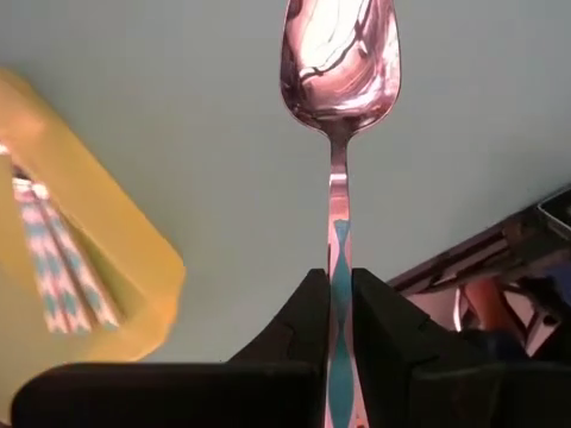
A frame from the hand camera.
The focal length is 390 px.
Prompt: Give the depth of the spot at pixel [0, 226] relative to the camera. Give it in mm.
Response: Around 258 millimetres.

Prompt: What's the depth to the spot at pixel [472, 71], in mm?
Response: Around 217 millimetres.

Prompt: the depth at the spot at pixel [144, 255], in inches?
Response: Around 8.4 inches.

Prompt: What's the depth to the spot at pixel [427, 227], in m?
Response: Around 0.247 metres.

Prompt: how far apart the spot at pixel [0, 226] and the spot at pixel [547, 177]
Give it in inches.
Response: Around 13.9 inches.

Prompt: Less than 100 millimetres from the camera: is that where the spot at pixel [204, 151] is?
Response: No.

